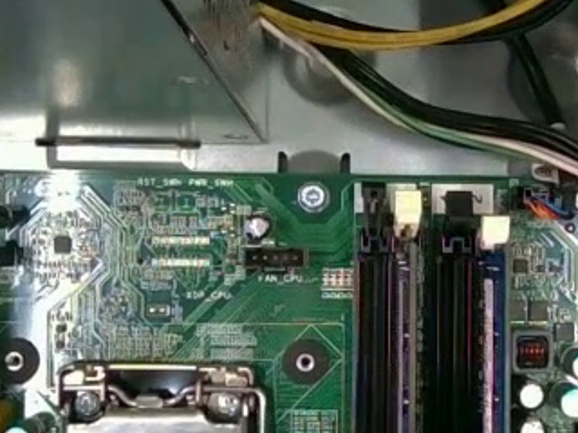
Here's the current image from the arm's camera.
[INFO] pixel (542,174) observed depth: 18.7 cm
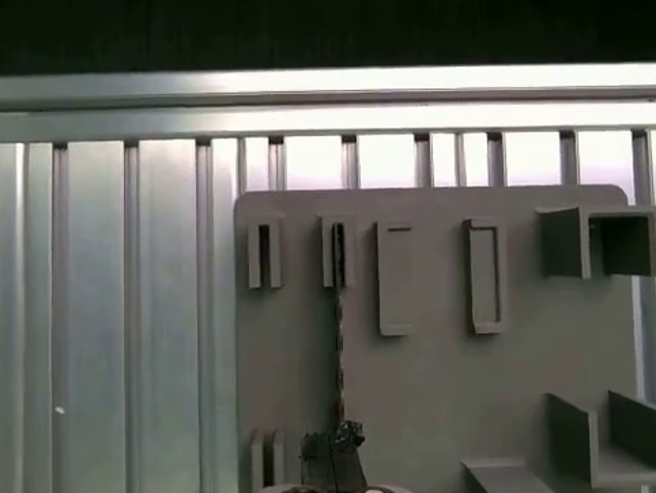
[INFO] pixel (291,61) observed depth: 110.0 cm
